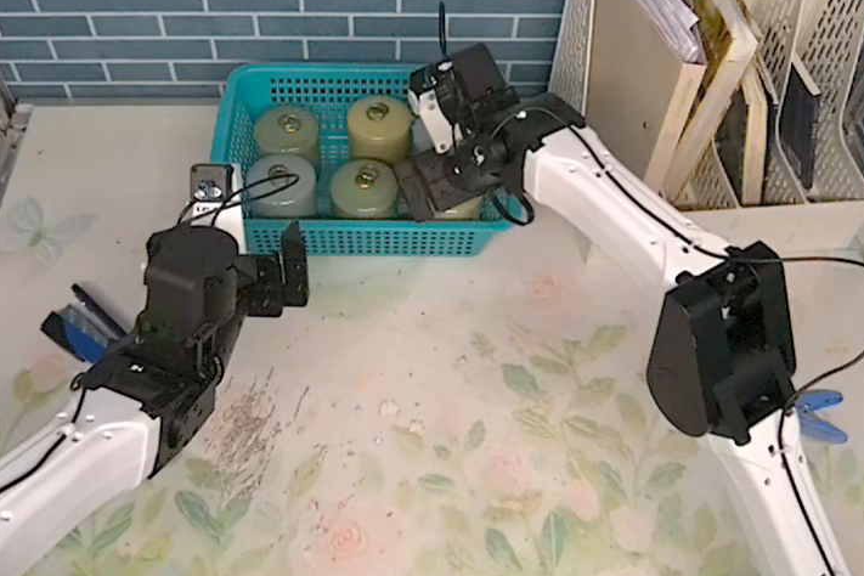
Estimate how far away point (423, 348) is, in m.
1.004
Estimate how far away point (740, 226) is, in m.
1.039
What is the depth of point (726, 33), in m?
0.935
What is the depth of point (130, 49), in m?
1.201
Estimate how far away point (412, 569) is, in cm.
85.0
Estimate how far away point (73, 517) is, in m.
0.541
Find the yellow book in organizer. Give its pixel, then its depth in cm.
(716, 40), 94.4 cm
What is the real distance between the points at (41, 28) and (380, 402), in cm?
66.3
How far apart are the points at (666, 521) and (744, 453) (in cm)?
27.4
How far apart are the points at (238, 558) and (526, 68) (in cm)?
73.1
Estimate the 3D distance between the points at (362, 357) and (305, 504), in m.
0.170
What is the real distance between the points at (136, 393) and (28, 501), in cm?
12.9
